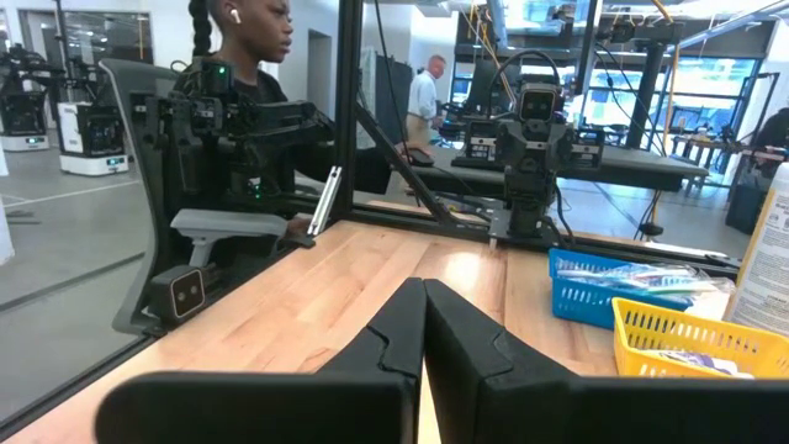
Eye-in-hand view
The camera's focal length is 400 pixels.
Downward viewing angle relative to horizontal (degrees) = 18 deg
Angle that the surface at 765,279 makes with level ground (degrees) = 86 deg
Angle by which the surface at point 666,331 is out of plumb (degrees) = 7 deg
